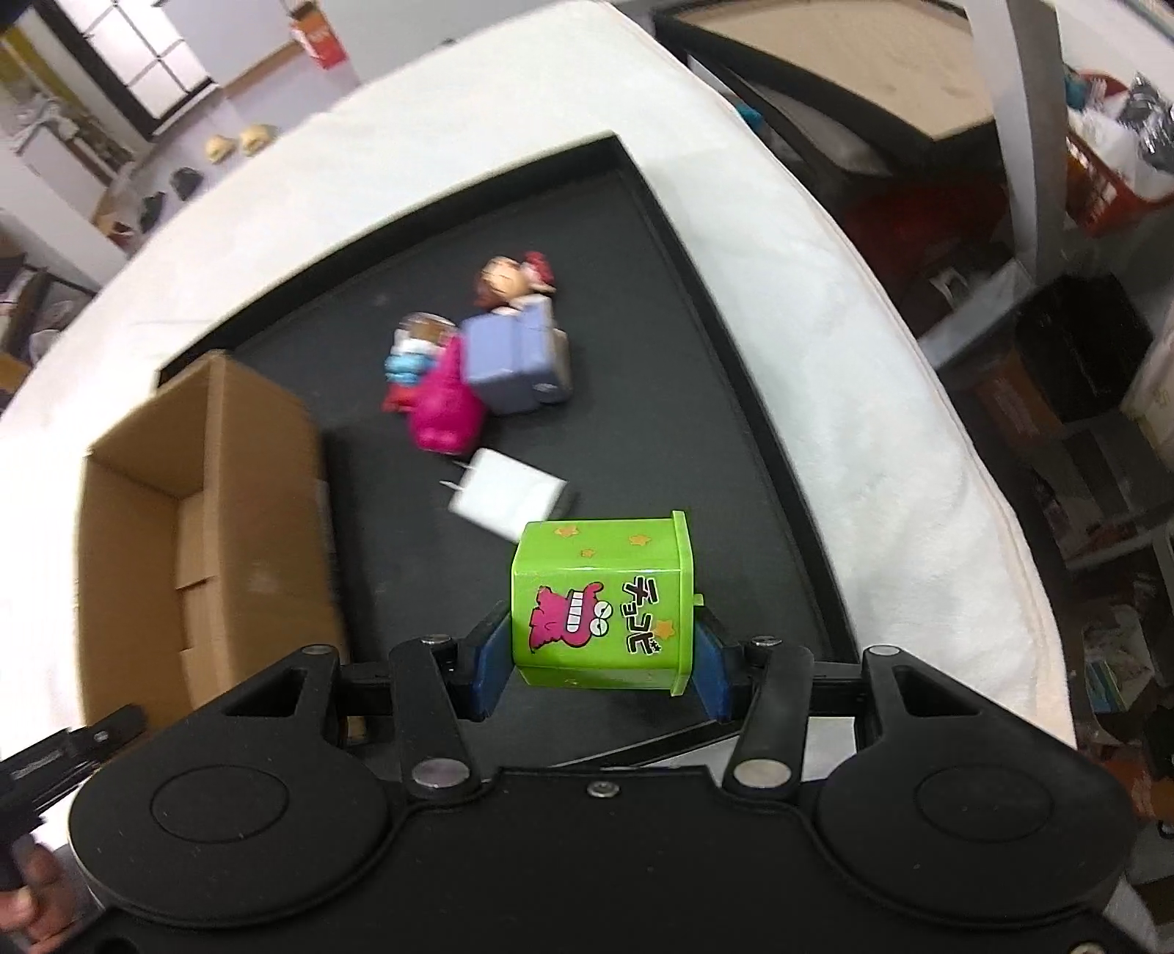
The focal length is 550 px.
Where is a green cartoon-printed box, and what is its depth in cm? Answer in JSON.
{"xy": [606, 602], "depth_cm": 12.0}
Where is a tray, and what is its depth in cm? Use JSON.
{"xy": [734, 412], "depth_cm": 22.2}
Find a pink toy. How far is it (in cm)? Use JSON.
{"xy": [445, 415], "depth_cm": 22.0}
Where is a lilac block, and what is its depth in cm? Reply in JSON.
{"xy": [514, 364], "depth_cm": 20.6}
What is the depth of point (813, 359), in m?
0.22
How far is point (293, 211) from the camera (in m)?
0.34
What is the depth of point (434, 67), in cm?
37.2
